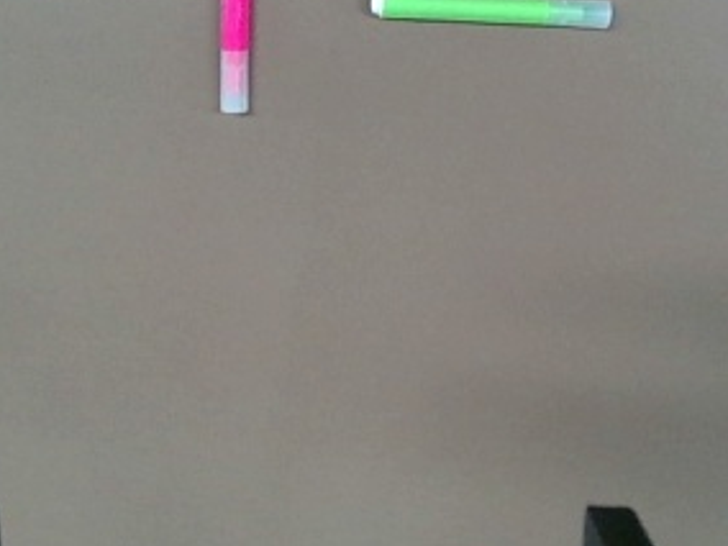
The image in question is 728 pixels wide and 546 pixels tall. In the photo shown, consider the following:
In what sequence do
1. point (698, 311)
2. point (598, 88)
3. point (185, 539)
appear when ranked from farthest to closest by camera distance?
point (185, 539) → point (698, 311) → point (598, 88)

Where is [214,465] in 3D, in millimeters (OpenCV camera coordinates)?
(-93, 118, 633)

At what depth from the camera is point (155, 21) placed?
55.4cm

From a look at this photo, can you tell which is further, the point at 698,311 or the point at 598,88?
the point at 698,311

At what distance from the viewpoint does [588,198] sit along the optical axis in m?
0.576

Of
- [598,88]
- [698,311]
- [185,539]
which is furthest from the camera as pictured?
[185,539]

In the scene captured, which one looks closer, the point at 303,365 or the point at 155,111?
the point at 155,111

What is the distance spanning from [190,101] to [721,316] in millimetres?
338

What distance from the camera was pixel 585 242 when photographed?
0.583m

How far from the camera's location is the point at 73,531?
64.9cm

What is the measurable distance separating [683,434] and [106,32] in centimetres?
42.0

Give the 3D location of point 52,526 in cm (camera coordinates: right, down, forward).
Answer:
(-19.8, 16.0, 64.9)

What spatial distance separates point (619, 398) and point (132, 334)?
298 mm

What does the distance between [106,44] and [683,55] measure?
328 mm

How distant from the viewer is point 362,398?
2.022 ft

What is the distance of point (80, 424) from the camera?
627 millimetres

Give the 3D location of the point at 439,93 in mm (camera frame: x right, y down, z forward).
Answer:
(43, -103, 561)

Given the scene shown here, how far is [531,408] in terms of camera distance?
61.5 cm

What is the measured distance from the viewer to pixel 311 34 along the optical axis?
21.77 inches

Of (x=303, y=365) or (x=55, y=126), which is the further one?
(x=303, y=365)

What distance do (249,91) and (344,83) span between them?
55mm

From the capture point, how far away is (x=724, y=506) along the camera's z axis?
2.068 ft

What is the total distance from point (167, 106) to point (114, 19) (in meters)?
0.058
